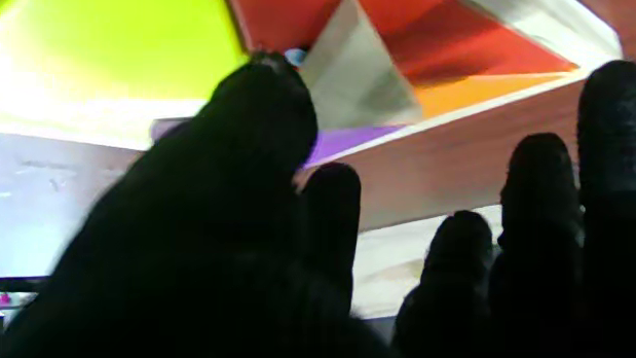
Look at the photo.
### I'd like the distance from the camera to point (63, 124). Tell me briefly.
Point (63, 124) is at a depth of 17.4 cm.

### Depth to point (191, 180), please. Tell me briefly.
The camera depth at point (191, 180) is 7.6 cm.

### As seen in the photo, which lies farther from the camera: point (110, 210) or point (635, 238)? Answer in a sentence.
Of point (110, 210) and point (635, 238), the camera is farther from point (635, 238).

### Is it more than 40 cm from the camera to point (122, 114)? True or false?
false

